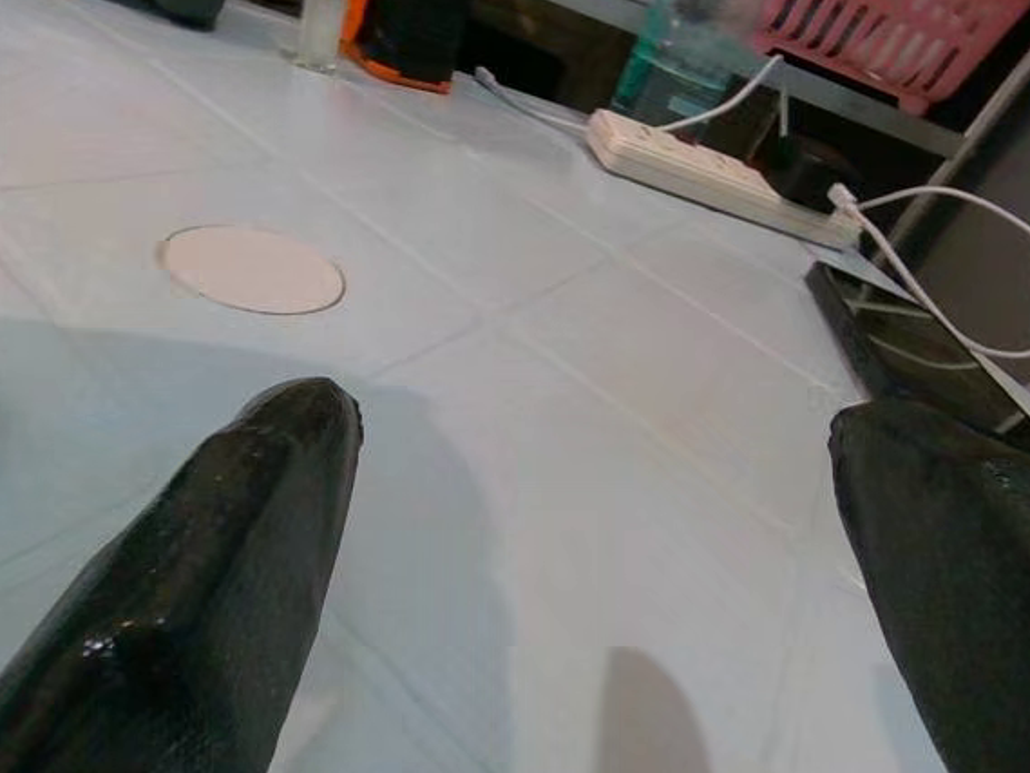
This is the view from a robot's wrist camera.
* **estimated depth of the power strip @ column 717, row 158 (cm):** 50
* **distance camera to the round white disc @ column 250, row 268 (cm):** 21
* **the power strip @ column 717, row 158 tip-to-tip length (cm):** 20
